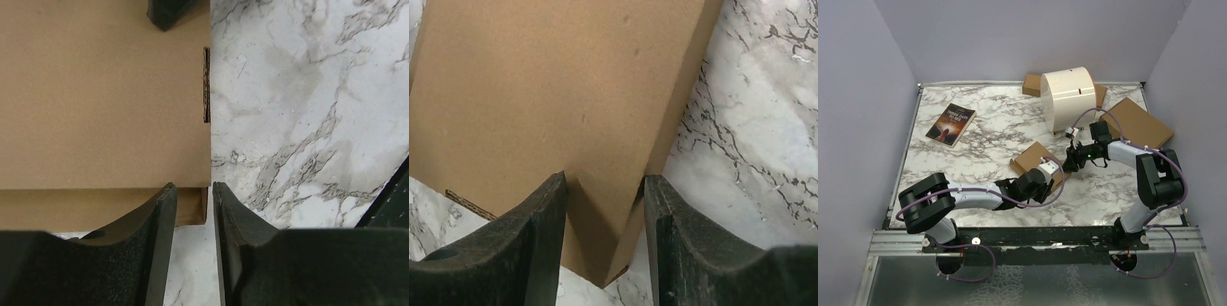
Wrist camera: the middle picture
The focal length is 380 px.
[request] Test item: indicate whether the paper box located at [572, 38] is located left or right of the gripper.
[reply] Easy: left.
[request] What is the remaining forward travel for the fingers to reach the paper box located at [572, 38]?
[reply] 1.8 in ahead.
